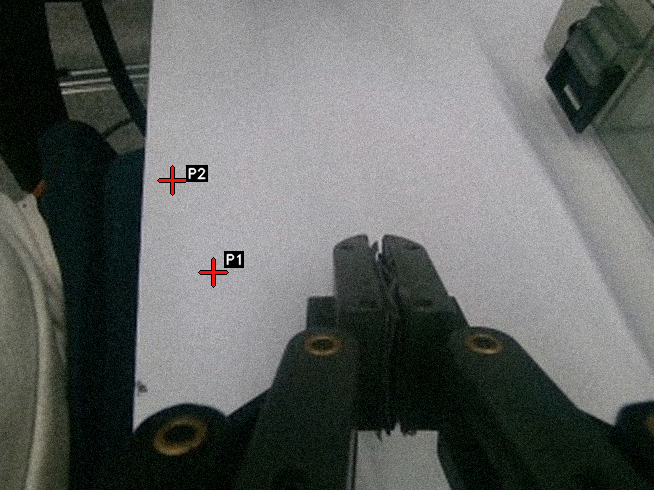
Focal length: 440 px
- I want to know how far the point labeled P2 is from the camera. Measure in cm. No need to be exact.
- Around 15 cm.
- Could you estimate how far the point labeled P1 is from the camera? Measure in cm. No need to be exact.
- The camera is 13 cm from the point labeled P1.
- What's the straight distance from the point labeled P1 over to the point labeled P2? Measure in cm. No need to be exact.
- About 4 cm.
